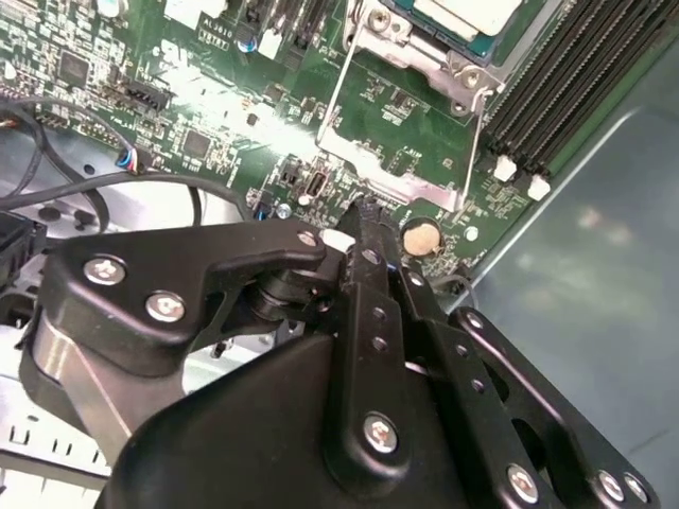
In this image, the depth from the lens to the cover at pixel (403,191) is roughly 0.210m.
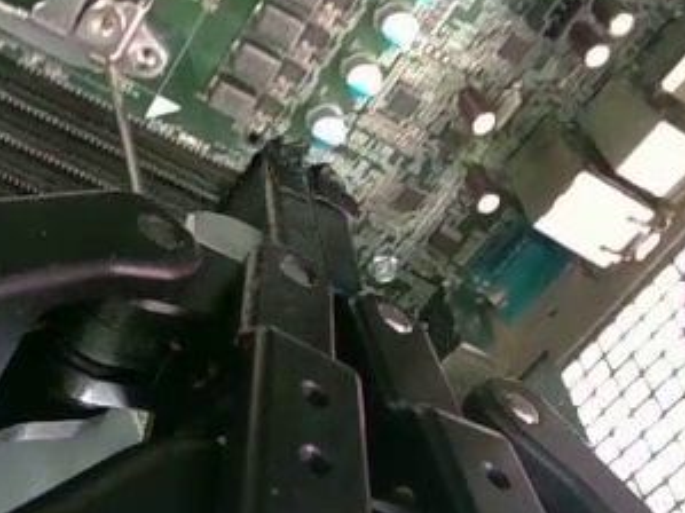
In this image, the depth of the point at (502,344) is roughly 0.244m.
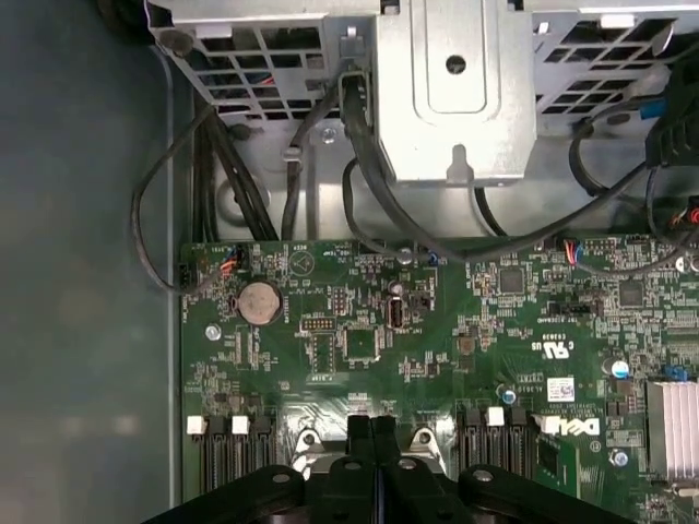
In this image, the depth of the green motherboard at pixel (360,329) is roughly 0.211m.
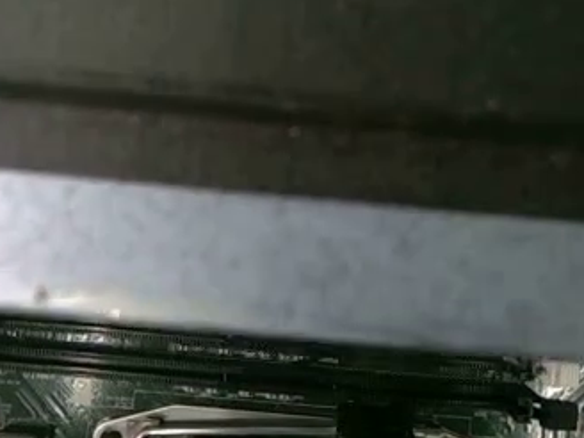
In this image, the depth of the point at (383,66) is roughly 0.033m.
